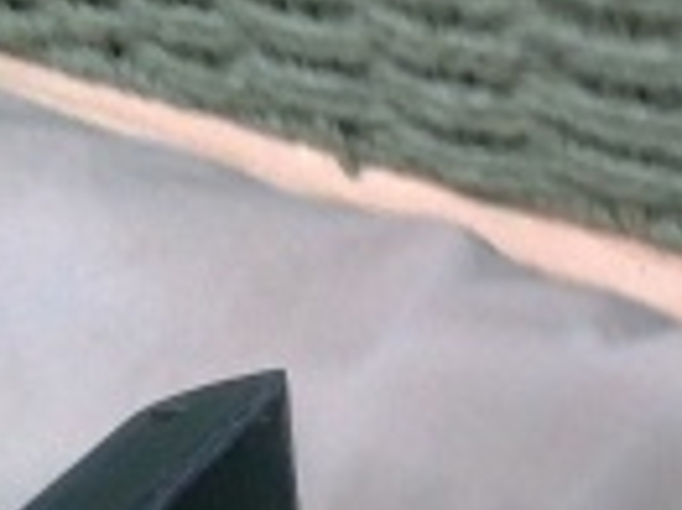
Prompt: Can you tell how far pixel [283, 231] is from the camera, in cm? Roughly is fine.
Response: 16 cm

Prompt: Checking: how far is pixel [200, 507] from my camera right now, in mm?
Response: 80 mm

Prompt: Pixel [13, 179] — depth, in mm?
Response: 172 mm

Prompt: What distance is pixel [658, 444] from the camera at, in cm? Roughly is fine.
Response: 11 cm

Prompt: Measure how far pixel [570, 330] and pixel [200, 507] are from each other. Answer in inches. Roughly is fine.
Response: 2 in

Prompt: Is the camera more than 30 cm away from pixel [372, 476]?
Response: no

